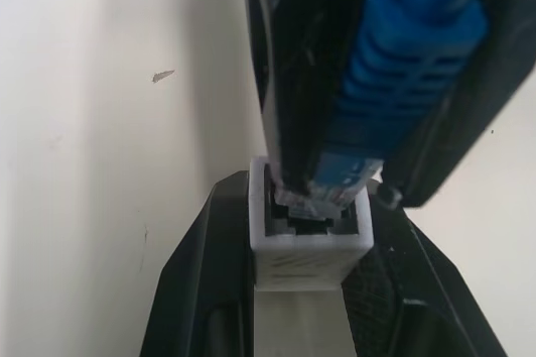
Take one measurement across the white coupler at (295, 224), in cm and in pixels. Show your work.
Physical size ≈ 2.1 cm
Endpoints: (249, 224), (371, 224)
Size in pixels = 371 − 249 = 122 px
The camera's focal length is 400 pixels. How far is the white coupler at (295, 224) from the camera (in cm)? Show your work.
Distance = focal length × physical size ÷ size in pixels = 400 × 2.1 ÷ 122 = 6.9 cm
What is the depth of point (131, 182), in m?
0.112
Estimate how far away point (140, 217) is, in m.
0.108
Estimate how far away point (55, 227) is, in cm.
10.7
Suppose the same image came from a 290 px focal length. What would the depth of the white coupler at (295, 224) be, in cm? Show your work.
Distance = focal length × physical size ÷ size in pixels = 290 × 2.1 ÷ 122 = 5.0 cm
